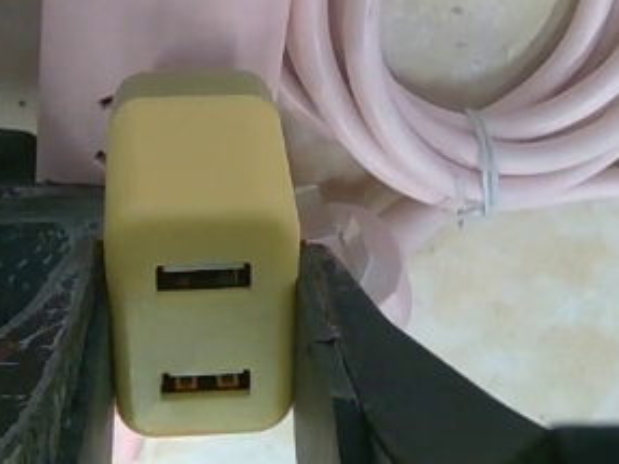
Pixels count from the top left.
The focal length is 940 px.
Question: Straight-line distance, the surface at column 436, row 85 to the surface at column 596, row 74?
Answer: 3.5 centimeters.

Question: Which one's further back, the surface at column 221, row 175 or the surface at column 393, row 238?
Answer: The surface at column 393, row 238.

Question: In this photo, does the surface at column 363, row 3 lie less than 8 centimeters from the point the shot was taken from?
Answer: No.

